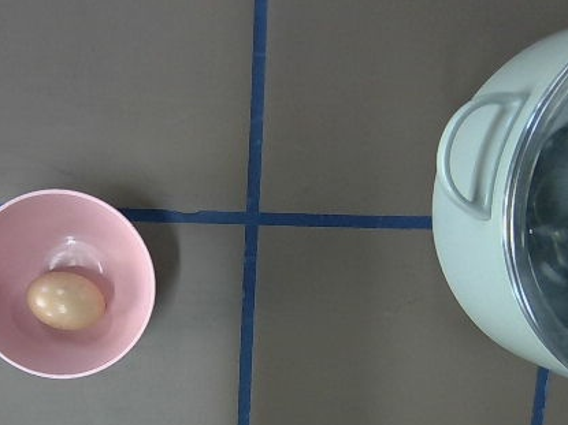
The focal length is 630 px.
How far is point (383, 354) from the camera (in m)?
0.506
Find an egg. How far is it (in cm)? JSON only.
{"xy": [66, 301], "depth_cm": 46.3}
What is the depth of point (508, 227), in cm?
36.4
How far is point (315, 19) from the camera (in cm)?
46.4
